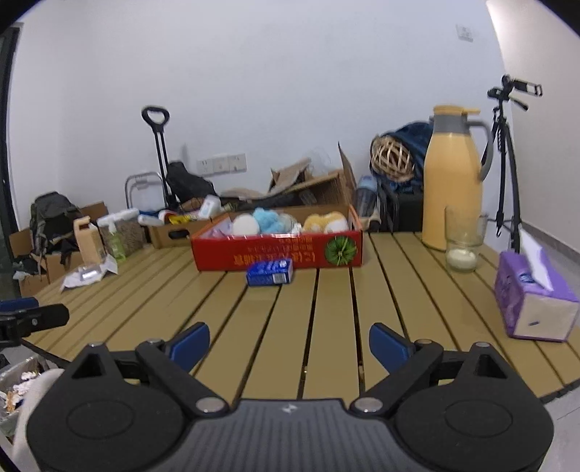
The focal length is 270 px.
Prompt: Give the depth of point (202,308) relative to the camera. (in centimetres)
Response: The photo places point (202,308) at a depth of 40.3 centimeters.

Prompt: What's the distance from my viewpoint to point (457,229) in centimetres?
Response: Point (457,229) has a depth from the camera of 40.6 centimeters.

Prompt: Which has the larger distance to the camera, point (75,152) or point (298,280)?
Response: Depth comparison of point (75,152) and point (298,280): the farther is point (75,152).

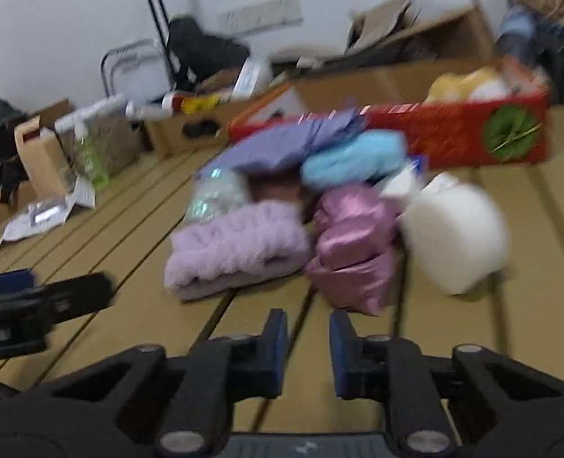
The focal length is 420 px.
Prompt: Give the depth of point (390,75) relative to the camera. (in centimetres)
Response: The photo places point (390,75) at a depth of 56.6 centimeters.

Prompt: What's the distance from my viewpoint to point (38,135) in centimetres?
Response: Point (38,135) has a depth from the camera of 62.3 centimeters.

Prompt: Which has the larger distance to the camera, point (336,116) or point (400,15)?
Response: Depth comparison of point (336,116) and point (400,15): the farther is point (400,15).

